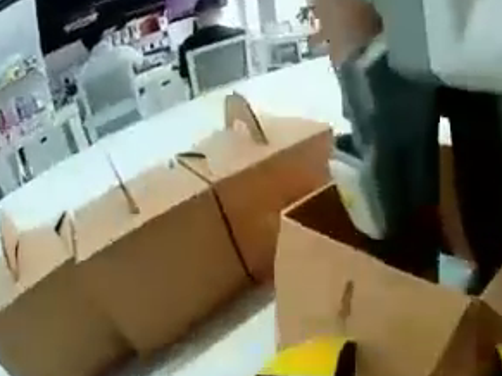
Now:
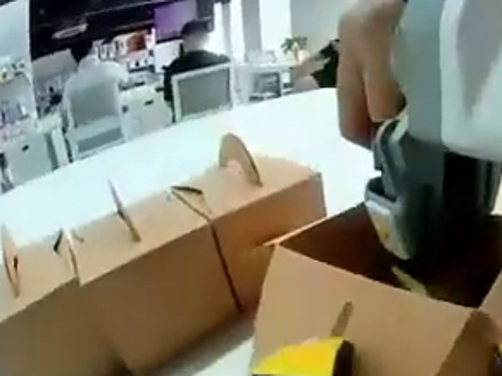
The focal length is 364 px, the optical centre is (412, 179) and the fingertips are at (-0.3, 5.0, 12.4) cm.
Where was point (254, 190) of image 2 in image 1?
[260, 149]
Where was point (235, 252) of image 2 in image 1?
[241, 216]
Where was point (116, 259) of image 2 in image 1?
[114, 233]
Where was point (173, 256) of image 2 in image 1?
[173, 224]
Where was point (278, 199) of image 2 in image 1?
[286, 156]
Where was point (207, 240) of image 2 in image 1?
[210, 205]
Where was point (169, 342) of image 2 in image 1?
[176, 319]
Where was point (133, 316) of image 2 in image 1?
[136, 293]
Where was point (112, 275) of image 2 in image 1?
[111, 249]
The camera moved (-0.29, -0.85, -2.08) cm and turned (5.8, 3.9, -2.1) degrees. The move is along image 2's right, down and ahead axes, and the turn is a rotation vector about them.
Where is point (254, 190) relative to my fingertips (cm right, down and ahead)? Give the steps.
In image 1: (260, 149)
Lens distortion: too large to triangulate
Estimated depth ≈ 23.9 cm
Right of the camera ≈ -11.1 cm
Down from the camera ≈ 0.7 cm
From the fingertips = (right, down, depth) − fingertips = (-11.1, 0.7, 23.9) − (-0.3, 5.0, 12.4) = (-10.8, -4.3, 11.5) cm
Between the fingers? no
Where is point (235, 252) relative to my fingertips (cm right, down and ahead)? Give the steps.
In image 1: (241, 216)
Lens distortion: too large to triangulate
Estimated depth ≈ 22.1 cm
Right of the camera ≈ -11.9 cm
Down from the camera ≈ 4.9 cm
From the fingertips = (right, down, depth) − fingertips = (-11.9, 4.9, 22.1) − (-0.3, 5.0, 12.4) = (-11.6, -0.1, 9.7) cm
Between the fingers? no
